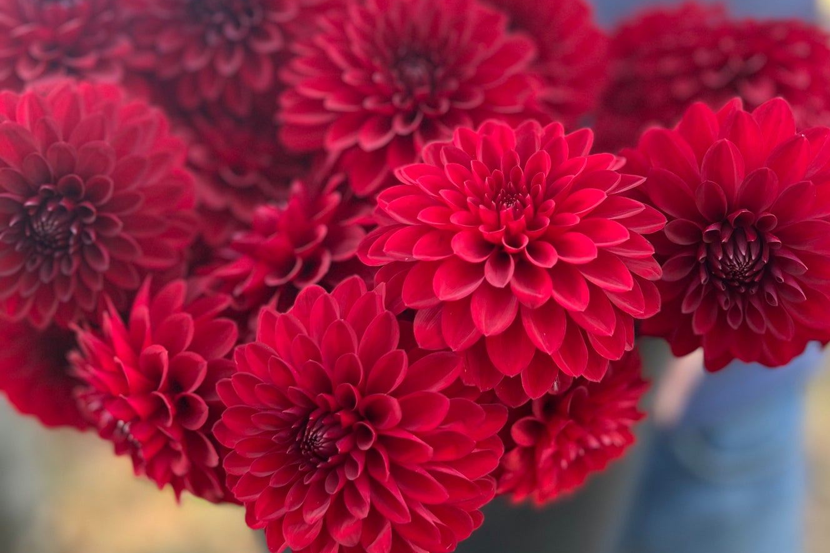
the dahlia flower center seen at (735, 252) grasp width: 2.8 cm
